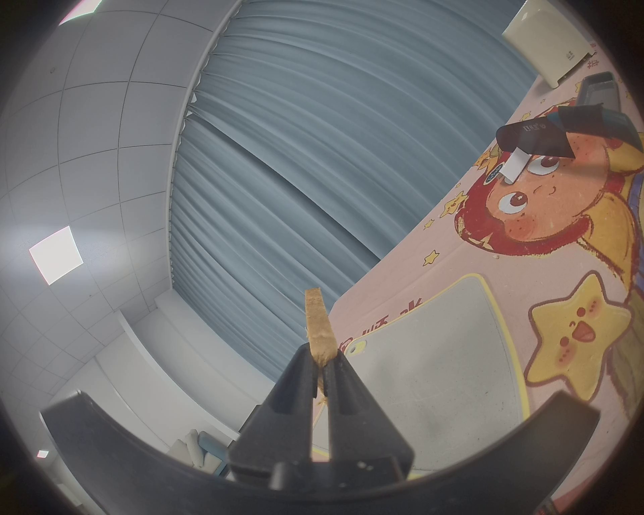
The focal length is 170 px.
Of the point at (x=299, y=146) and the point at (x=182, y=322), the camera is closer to the point at (x=299, y=146).
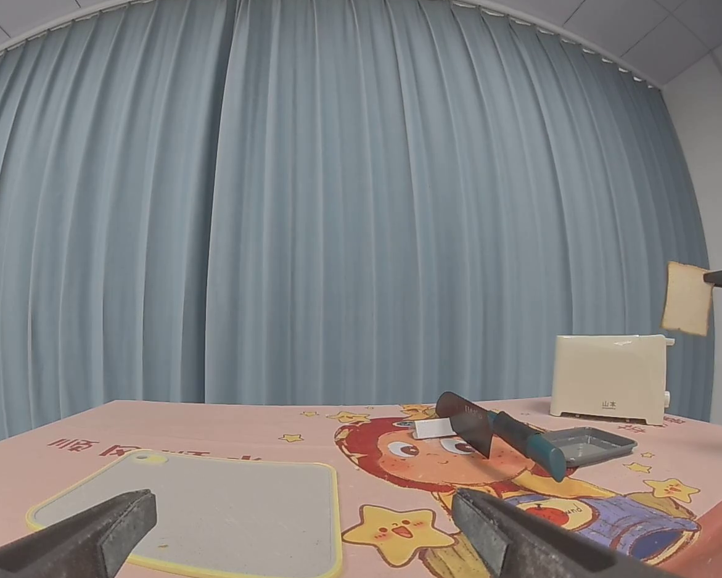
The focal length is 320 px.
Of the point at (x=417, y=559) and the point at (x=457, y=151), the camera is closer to the point at (x=417, y=559).
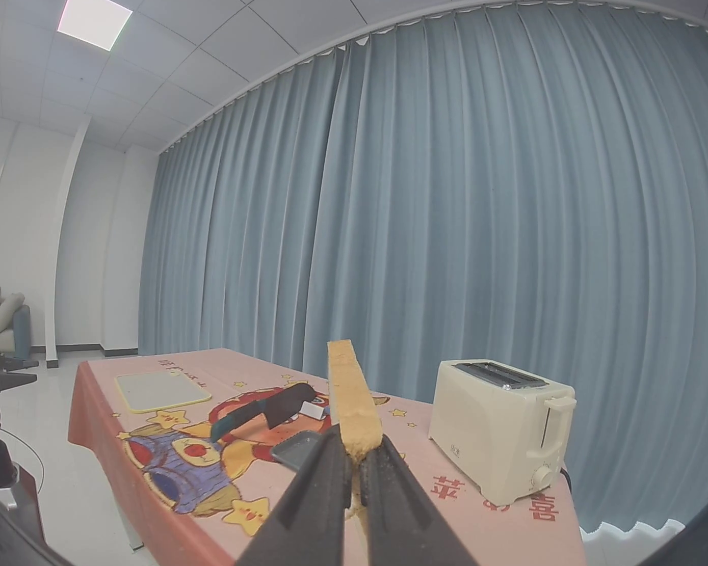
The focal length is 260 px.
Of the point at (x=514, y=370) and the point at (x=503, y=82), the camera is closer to the point at (x=514, y=370).
